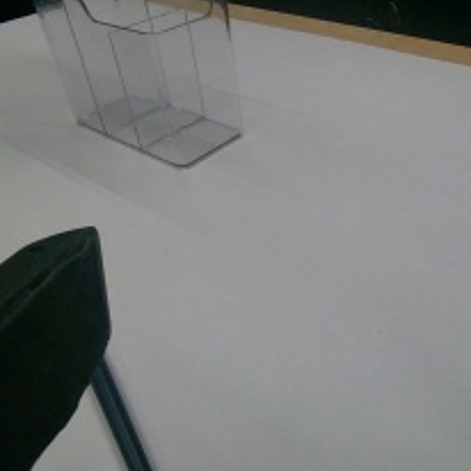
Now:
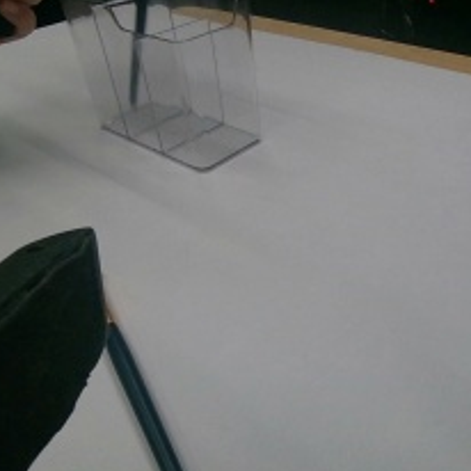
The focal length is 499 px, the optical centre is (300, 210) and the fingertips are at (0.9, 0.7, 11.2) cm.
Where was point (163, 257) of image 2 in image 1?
[142, 258]
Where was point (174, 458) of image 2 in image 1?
[147, 460]
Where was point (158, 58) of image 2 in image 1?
[134, 50]
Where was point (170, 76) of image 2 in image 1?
[146, 69]
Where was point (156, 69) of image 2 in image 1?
[132, 62]
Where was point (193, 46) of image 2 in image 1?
[169, 38]
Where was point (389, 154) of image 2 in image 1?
[376, 148]
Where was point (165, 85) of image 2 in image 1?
[142, 79]
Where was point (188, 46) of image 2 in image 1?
[165, 38]
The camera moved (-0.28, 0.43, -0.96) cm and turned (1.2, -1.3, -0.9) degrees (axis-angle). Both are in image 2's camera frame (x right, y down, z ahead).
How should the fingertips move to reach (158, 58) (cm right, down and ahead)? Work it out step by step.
Same point in image 1: (134, 50)
Lens distortion: small
Without the rotation = (134, 50) rotated by (-1.2, 1.3, 0.9) degrees = (150, 60)
Shift in x = 150 - 158 = -8 px, too small to triangulate
Depth ≈ 29.2 cm
Right of the camera = (x - centre x) × depth / focal length = (158 - 300) × 29.2 / 499 = -8.3 cm
Down from the camera = (y - centre y) × depth / focal length = (58 - 210) × 29.2 / 499 = -8.9 cm
From the fingertips = (right, down, depth) - fingertips = (-8.3, -8.9, 29.2) - (0.9, 0.7, 11.2) = (-9.2, -9.6, 18.0) cm
Is that point where the fingertips would close? no
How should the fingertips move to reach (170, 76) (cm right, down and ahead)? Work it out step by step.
Same point in image 1: (146, 69)
Lens distortion: small
Without the rotation = (146, 69) rotated by (-1.2, 1.3, 0.9) degrees = (161, 79)
Shift in x = 161 - 170 = -9 px, too small to triangulate
Depth ≈ 29.5 cm
Right of the camera = (x - centre x) × depth / focal length = (170 - 300) × 29.5 / 499 = -7.7 cm
Down from the camera = (y - centre y) × depth / focal length = (76 - 210) × 29.5 / 499 = -7.9 cm
From the fingertips = (right, down, depth) - fingertips = (-7.7, -7.9, 29.5) - (0.9, 0.7, 11.2) = (-8.6, -8.6, 18.3) cm
Is that point where the fingertips would close? no
